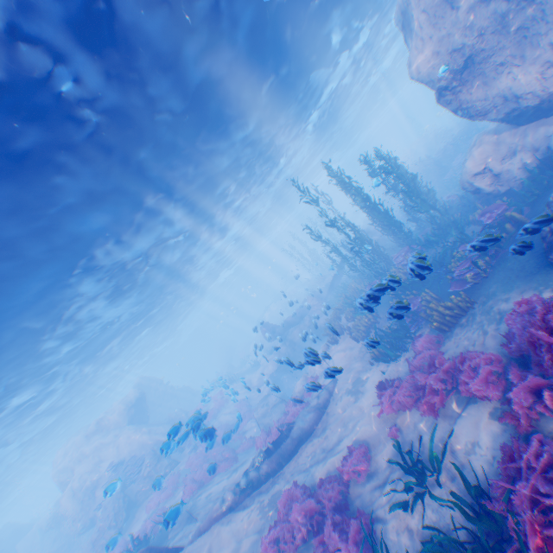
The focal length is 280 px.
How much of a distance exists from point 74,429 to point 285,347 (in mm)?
38652

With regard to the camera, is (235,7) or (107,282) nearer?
(235,7)

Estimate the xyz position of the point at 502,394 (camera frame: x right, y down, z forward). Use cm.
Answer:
(473, 247, 579)

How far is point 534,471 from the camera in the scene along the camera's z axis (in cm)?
425

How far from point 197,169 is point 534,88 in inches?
553

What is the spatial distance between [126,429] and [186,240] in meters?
17.2

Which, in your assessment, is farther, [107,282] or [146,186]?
[107,282]

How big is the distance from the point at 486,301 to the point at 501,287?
20.9 inches

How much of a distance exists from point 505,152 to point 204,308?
5624 centimetres

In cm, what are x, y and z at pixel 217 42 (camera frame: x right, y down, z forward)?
(-208, -823, 973)

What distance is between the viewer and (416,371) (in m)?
8.58

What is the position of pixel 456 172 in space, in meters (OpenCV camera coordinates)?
(14.49, -8.37, 22.23)

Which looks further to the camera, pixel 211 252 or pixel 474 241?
pixel 211 252

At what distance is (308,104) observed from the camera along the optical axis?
2091cm

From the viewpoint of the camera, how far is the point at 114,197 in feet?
37.2

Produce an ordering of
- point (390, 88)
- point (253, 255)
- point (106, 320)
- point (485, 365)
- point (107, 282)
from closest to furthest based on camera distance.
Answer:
1. point (485, 365)
2. point (107, 282)
3. point (106, 320)
4. point (390, 88)
5. point (253, 255)

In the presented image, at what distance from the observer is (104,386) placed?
121ft

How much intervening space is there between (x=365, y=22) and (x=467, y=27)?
38.2ft

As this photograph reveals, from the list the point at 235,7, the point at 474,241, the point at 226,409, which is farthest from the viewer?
the point at 226,409

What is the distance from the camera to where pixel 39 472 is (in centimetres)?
4522

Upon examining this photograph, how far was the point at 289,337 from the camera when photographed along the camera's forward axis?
1096 inches

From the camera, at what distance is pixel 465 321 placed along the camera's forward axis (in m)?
8.54

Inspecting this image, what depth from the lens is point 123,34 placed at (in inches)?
280
